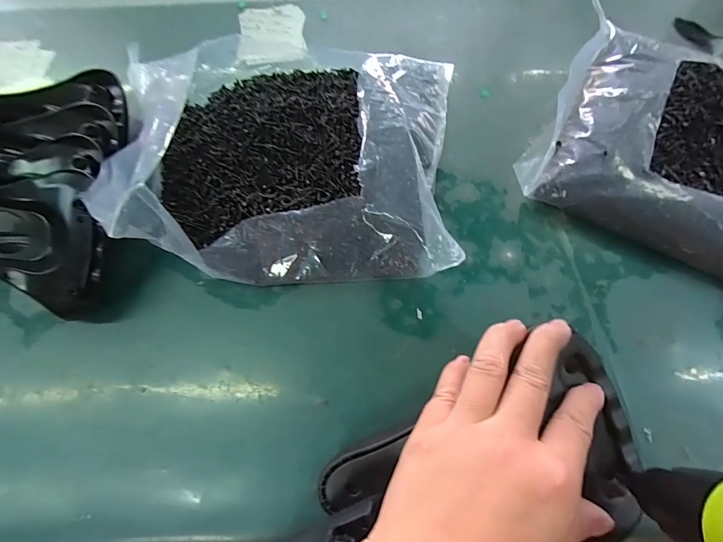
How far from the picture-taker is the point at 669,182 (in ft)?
0.935

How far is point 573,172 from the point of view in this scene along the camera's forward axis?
29.9 centimetres

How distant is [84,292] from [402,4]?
400 mm

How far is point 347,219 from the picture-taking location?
0.958ft

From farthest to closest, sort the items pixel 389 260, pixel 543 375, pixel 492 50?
pixel 492 50
pixel 389 260
pixel 543 375

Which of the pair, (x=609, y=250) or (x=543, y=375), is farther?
(x=609, y=250)

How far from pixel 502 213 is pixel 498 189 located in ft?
0.078

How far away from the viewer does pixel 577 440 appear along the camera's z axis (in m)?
0.180

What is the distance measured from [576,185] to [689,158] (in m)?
0.090

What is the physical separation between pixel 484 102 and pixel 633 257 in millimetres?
188

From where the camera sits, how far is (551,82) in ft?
1.174

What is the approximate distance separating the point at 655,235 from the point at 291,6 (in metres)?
0.405

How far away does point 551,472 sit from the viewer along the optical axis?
0.158 meters

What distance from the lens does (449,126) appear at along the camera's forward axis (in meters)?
0.346

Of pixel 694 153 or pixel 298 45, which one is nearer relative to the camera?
pixel 694 153

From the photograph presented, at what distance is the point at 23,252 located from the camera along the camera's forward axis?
0.968ft

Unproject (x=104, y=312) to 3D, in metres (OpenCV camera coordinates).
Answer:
(-0.193, 0.031, 0.285)

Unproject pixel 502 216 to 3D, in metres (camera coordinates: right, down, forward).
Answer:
(0.119, -0.045, 0.317)

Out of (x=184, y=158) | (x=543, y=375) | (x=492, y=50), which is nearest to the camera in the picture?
(x=543, y=375)

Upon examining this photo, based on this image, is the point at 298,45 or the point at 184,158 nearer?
the point at 184,158

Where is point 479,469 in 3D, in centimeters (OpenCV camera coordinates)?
(5.0, 8.5, 16.2)

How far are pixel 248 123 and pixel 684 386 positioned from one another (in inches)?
15.41

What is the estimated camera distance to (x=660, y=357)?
0.902 feet
